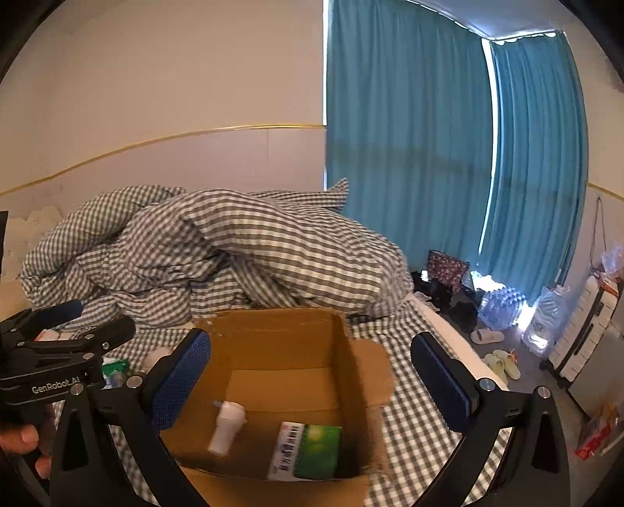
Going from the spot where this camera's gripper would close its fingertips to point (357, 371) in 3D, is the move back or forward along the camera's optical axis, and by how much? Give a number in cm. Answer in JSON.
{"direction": "forward", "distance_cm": 14.8}

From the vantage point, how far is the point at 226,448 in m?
0.267

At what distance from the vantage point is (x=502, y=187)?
60.92 inches

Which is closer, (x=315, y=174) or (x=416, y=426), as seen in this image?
(x=416, y=426)

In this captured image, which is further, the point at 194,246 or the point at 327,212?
the point at 327,212

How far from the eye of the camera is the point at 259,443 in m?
0.301

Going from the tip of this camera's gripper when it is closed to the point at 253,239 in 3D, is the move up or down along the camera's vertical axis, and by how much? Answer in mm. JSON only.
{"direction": "up", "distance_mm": 76}

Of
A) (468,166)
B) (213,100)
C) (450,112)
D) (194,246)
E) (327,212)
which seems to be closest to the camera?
(194,246)

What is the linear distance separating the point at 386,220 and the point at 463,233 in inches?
32.85

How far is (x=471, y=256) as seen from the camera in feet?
6.374

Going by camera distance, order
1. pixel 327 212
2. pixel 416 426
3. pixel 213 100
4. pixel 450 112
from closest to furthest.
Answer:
pixel 416 426
pixel 327 212
pixel 213 100
pixel 450 112

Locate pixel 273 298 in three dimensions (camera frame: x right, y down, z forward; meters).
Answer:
(-0.074, 0.072, 0.464)

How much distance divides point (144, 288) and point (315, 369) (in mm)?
501

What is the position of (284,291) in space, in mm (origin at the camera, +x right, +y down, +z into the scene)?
(-51, 56, 449)

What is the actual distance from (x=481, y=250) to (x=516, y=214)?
0.544 metres

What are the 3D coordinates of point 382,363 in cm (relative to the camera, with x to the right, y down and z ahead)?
(8.7, 12.6, 27.4)

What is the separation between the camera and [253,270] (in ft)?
1.610

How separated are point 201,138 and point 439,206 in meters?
1.743

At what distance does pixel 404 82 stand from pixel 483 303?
165.3 centimetres

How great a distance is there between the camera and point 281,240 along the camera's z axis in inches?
16.46

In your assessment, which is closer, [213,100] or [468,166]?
[213,100]

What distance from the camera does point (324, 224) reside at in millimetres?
514

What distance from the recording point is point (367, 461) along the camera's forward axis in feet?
0.569

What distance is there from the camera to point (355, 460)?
22.5cm

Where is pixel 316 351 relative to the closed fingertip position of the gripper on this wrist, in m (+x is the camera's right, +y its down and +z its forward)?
(0.007, 0.135, 0.309)

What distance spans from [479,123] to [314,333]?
211.8 centimetres

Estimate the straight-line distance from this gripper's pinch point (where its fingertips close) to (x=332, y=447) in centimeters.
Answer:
22.0
